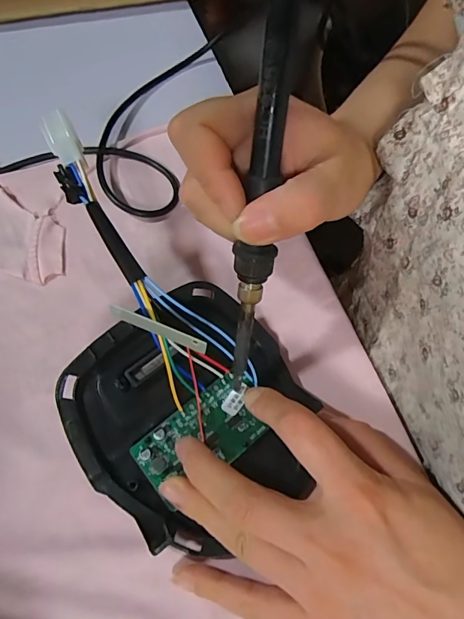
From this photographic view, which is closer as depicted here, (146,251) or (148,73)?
(146,251)

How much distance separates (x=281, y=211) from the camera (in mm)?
179

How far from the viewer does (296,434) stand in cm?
20.0

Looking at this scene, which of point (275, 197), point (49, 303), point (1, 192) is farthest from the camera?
point (1, 192)

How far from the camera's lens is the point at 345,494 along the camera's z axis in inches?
7.39

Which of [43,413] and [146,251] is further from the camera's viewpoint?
[146,251]

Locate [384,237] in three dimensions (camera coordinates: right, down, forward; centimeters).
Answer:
(8.3, -3.9, 23.2)

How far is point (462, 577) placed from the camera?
0.177 meters

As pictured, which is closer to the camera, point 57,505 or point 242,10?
point 57,505

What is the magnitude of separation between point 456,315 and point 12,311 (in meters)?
0.257

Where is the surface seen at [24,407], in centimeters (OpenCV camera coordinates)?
(-12.3, 5.8, 25.2)

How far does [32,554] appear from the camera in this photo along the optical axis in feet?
0.722

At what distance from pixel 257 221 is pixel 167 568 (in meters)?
0.180

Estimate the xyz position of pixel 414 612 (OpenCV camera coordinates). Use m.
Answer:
(0.074, 0.123, 0.173)

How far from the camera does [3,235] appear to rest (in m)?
0.297

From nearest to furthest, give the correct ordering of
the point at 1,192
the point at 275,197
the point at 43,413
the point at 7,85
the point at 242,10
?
the point at 275,197 → the point at 43,413 → the point at 1,192 → the point at 7,85 → the point at 242,10

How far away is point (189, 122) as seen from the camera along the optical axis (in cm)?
17.5

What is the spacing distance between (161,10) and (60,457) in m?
0.401

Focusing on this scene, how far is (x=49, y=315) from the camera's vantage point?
276mm

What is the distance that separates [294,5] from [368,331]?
0.902 meters

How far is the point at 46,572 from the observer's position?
0.714 feet

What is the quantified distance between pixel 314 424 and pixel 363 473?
3.0 centimetres

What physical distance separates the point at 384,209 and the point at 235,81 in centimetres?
86.7
